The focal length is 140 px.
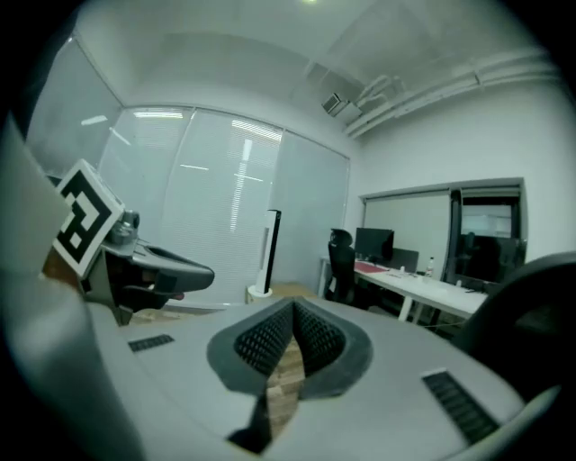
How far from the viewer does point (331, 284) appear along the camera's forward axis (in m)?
1.399

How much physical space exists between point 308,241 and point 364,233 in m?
0.809

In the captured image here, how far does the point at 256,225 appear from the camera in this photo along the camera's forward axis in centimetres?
153.4

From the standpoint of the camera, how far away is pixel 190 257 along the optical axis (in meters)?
1.246

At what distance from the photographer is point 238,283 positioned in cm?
147.0

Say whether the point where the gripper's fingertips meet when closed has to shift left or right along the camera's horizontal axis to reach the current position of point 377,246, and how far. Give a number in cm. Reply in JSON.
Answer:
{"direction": "right", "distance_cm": 109.9}

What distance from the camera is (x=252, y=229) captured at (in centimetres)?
151.7

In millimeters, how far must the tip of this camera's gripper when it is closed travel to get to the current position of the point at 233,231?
1475

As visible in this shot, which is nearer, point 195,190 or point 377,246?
point 195,190

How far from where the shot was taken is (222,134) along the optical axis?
1.304m

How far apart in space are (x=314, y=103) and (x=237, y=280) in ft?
9.412

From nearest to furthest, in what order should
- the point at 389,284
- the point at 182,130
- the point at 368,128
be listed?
the point at 389,284 < the point at 182,130 < the point at 368,128

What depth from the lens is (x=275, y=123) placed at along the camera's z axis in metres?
1.521

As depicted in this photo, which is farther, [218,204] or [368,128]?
[368,128]

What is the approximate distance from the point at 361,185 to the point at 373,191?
0.933 feet

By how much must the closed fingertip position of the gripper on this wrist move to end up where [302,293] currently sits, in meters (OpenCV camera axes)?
(0.126, 0.682, 1.355)

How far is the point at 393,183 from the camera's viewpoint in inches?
63.12

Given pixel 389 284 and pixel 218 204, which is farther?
pixel 218 204

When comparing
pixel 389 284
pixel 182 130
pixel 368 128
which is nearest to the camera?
pixel 389 284

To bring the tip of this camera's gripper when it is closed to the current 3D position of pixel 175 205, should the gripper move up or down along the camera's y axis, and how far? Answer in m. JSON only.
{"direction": "up", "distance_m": 0.299}

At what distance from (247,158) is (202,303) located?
5.909 feet

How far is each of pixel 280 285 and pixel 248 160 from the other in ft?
5.082

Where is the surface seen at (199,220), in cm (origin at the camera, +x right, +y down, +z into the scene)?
(-99.2, -9.3, 127.7)

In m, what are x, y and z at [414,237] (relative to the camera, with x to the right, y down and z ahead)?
(1.561, 0.107, 1.389)

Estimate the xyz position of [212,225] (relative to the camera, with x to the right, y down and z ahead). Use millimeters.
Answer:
(-859, -36, 1339)

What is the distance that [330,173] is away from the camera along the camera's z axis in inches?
76.48

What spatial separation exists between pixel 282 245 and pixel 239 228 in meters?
0.556
